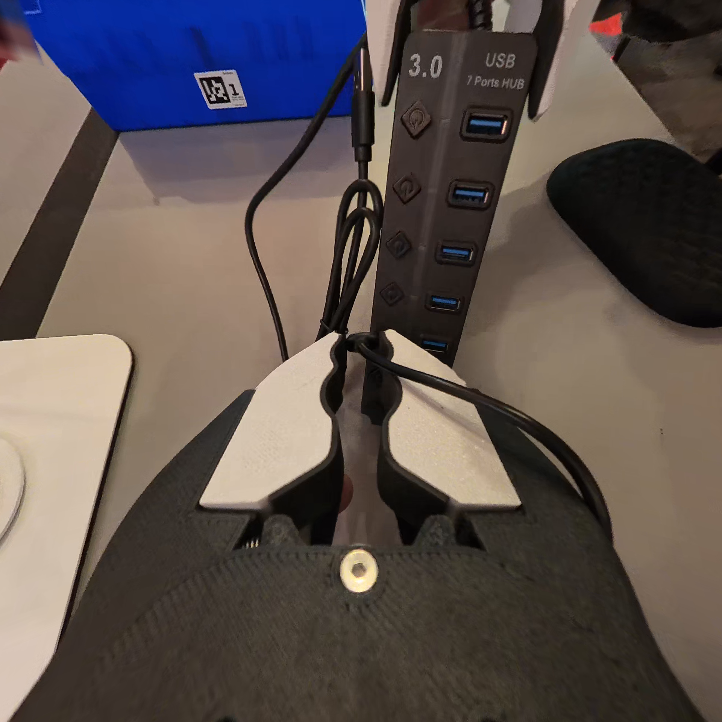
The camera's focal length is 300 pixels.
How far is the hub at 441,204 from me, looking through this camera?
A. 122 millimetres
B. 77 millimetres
A

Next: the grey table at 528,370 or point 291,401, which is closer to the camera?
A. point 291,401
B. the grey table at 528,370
A

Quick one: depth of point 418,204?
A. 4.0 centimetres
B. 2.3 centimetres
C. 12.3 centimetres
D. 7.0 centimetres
C

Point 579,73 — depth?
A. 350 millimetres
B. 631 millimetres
A

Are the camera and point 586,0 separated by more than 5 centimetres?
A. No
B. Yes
B

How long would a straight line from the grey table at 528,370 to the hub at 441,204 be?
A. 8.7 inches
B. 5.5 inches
B

